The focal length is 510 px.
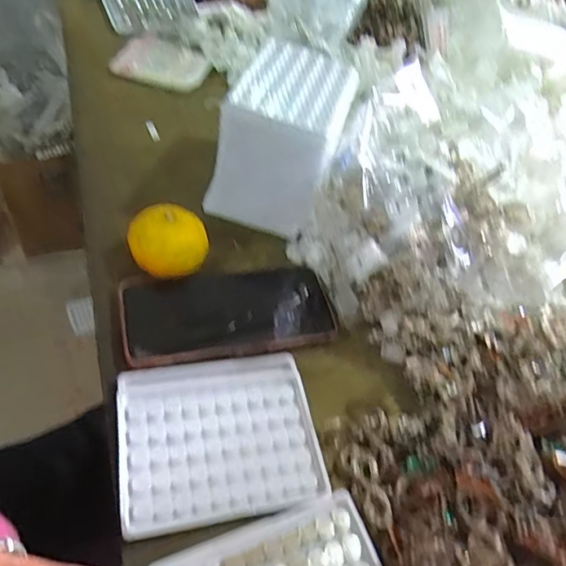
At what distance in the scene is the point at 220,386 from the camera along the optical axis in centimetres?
36.8

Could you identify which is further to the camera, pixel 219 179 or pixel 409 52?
pixel 409 52

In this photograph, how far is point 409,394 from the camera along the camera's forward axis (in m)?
0.40

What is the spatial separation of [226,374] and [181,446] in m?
0.06

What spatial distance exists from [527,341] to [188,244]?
0.27 meters

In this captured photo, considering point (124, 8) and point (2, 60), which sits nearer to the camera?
point (124, 8)

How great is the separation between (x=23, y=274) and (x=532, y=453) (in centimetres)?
128.5

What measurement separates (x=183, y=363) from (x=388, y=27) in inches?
21.97

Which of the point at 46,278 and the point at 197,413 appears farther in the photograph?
the point at 46,278

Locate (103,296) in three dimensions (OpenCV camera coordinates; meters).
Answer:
(-0.136, 0.010, 0.386)

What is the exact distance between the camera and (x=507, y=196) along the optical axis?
0.41m

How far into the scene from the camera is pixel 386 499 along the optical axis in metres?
0.33

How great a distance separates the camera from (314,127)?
40.3 centimetres

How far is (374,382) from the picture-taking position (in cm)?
40.9

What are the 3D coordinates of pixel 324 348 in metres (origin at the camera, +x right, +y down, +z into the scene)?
(0.033, 0.053, 0.410)

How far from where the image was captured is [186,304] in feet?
2.23

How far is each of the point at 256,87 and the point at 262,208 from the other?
0.336 feet

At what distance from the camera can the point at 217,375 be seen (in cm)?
37.4

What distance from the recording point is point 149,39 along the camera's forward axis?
66.8 cm

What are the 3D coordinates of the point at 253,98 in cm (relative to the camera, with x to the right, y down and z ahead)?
(-2.5, -15.2, 41.8)

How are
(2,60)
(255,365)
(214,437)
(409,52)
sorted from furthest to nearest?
(2,60)
(409,52)
(255,365)
(214,437)

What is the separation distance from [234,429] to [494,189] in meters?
0.27

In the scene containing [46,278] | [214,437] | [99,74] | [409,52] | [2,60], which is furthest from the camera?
[2,60]
